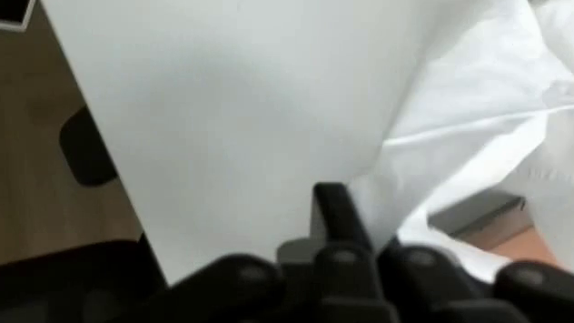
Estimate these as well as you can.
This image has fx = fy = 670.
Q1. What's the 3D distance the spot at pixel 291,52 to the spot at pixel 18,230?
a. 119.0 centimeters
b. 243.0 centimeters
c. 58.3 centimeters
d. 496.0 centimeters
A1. a

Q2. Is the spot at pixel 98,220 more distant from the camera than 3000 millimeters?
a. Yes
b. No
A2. b

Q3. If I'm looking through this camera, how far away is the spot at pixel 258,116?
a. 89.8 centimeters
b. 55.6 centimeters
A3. b

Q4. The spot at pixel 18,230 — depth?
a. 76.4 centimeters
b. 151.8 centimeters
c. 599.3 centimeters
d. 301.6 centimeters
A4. b

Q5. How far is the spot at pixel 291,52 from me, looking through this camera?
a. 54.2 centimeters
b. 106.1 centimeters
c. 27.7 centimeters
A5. a

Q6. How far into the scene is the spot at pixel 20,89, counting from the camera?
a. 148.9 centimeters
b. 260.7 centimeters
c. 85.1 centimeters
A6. a

